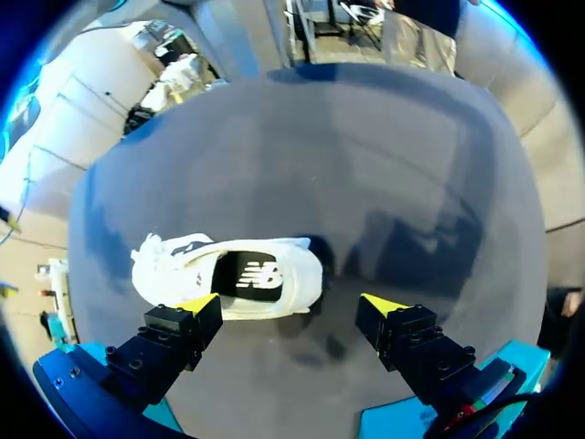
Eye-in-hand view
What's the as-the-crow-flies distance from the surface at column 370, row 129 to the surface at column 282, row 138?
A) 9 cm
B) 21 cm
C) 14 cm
C) 14 cm

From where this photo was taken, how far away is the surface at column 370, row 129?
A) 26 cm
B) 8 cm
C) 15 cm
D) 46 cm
A) 26 cm

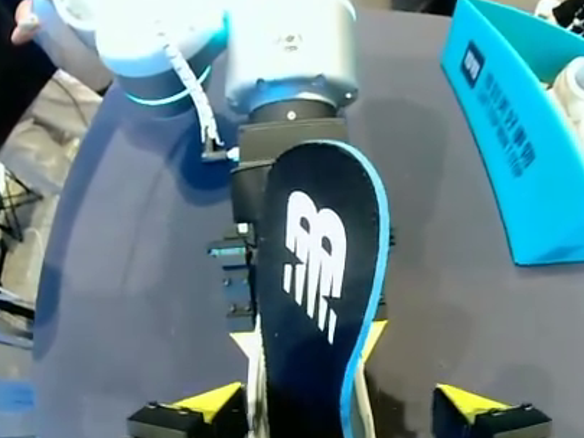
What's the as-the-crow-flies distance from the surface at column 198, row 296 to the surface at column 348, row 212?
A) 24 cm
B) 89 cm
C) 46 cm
A) 24 cm

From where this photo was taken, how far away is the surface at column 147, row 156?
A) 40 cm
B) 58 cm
A) 40 cm

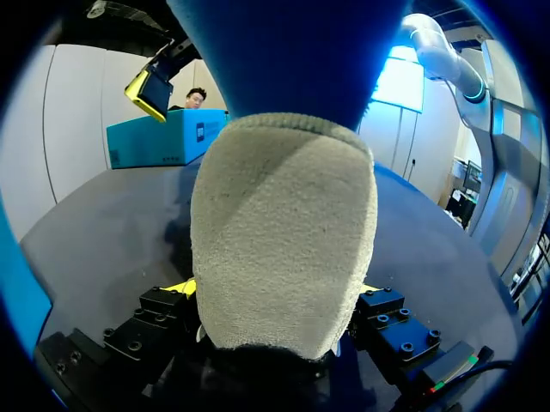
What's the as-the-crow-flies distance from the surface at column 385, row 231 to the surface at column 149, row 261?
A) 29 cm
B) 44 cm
A) 29 cm

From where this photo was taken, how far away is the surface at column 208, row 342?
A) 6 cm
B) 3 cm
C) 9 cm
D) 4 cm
A) 6 cm

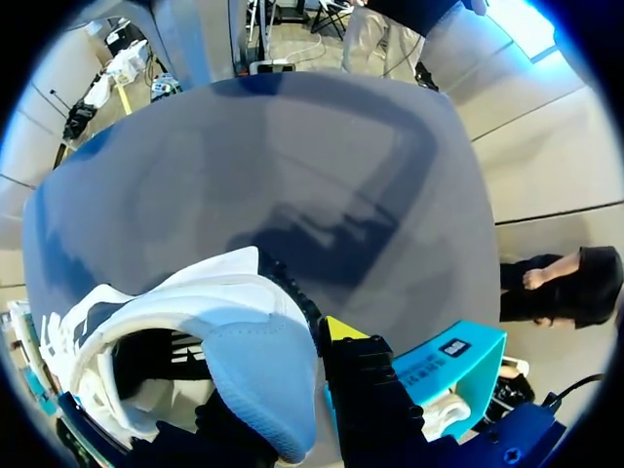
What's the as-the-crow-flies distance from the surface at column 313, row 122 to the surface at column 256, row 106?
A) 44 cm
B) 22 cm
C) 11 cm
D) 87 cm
C) 11 cm

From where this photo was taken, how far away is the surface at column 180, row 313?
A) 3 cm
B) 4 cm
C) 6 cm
C) 6 cm

